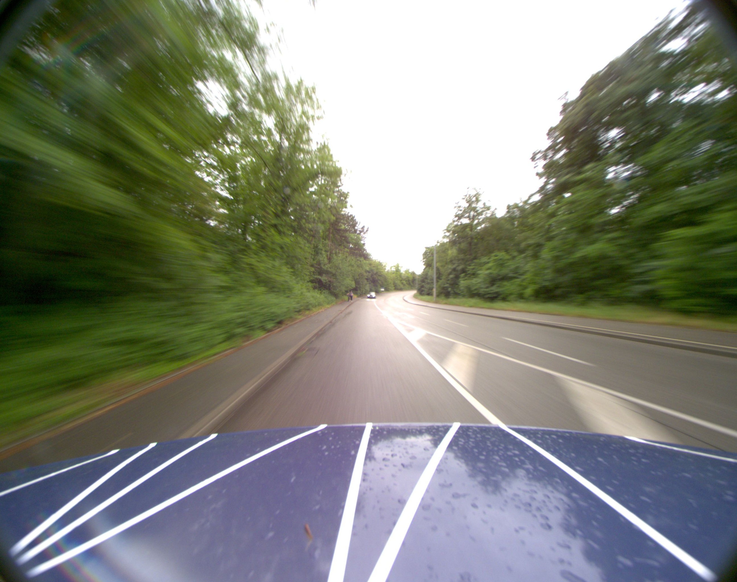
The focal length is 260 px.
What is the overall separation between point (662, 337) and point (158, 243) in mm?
12755

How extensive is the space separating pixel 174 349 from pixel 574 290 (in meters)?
20.6

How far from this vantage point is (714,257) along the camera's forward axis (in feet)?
29.6

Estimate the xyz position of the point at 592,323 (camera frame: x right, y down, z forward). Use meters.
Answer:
(9.70, 1.28, 11.30)

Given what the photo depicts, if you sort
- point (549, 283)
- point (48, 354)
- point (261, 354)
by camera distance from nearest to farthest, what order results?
point (48, 354) < point (261, 354) < point (549, 283)

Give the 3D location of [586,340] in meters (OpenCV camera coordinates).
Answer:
(6.91, 1.48, 8.27)

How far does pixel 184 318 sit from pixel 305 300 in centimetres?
906

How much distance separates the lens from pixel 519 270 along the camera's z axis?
73.4 ft

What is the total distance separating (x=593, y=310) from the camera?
13.1 m

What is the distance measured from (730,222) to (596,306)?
559 cm

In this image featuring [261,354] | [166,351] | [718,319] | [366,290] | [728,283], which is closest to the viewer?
[166,351]

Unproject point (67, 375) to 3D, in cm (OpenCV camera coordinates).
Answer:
(-395, 107, 339)

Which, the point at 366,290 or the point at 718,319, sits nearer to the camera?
the point at 718,319

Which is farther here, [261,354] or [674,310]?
[674,310]

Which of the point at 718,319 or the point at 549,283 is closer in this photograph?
the point at 718,319

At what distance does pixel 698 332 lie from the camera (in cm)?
816

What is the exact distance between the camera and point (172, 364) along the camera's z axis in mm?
4617

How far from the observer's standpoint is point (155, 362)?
4261 mm

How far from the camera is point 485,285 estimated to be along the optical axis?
26.3m

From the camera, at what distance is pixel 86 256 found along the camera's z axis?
4.69 m

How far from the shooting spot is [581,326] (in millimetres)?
10525

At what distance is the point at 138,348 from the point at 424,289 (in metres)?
62.7

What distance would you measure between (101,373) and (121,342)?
0.48 metres
